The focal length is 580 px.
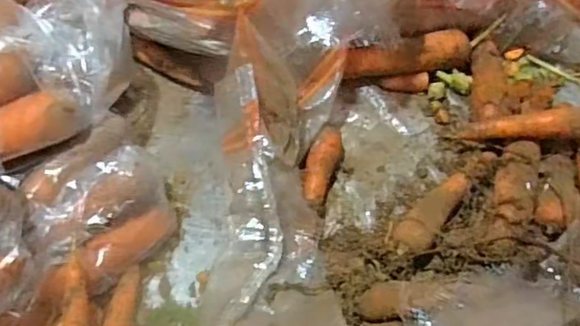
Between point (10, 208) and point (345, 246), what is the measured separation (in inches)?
12.66

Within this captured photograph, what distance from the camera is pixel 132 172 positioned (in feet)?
1.856

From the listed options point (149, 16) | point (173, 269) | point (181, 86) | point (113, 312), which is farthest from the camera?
point (181, 86)

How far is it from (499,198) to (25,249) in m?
0.448

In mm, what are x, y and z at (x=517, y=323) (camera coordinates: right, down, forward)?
(204, 144, 516)

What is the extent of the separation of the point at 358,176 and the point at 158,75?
0.294m

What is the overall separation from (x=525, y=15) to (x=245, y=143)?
1.268 ft

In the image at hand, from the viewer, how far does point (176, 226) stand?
1.987ft

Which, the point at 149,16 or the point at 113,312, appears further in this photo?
the point at 149,16

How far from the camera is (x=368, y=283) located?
1.755 feet

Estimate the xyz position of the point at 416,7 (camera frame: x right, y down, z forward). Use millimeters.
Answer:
(144, -176, 656)

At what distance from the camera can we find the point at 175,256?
598mm

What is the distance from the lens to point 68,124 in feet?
1.823

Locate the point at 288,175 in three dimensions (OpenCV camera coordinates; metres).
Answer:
(-0.001, 0.013, 0.600)

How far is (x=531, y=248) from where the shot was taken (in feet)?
1.799

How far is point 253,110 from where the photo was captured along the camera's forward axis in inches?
23.46

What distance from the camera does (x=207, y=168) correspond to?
664mm

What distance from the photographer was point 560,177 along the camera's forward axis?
1.967ft

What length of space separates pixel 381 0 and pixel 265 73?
0.476ft

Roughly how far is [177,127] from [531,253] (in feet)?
1.368

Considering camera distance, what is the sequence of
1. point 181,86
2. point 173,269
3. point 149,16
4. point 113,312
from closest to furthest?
1. point 113,312
2. point 173,269
3. point 149,16
4. point 181,86

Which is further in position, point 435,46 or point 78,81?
point 435,46

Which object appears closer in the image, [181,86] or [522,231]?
[522,231]
